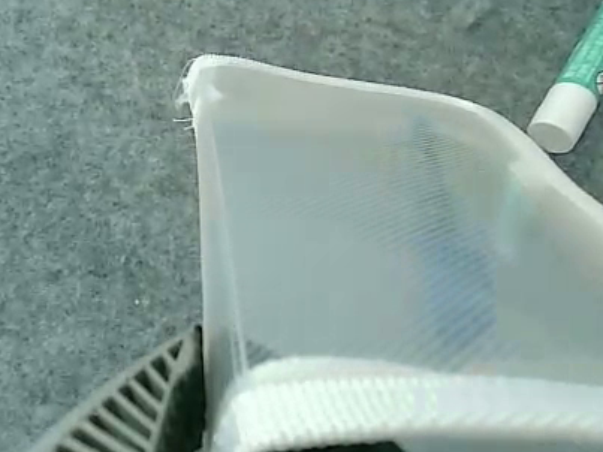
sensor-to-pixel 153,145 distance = 25.3cm
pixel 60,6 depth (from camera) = 26.8cm
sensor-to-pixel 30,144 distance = 25.1cm
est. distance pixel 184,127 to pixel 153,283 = 6.1cm
